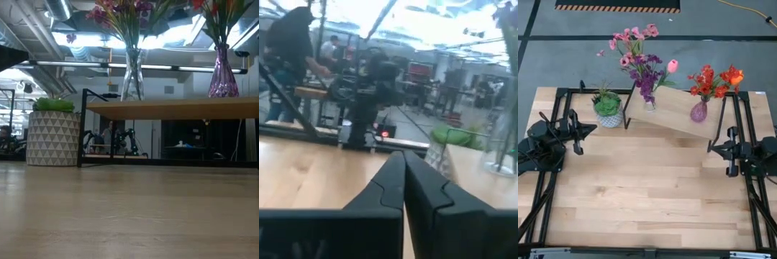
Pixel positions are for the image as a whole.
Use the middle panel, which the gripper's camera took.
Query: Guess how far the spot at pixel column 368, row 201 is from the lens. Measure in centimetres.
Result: 6.3
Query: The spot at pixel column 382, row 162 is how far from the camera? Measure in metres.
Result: 0.693
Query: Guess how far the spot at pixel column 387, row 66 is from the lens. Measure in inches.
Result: 24.2
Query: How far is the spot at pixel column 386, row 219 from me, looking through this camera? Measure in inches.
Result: 1.3
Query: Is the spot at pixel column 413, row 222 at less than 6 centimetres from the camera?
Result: no
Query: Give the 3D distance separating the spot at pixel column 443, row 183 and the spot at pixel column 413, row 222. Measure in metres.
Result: 0.017
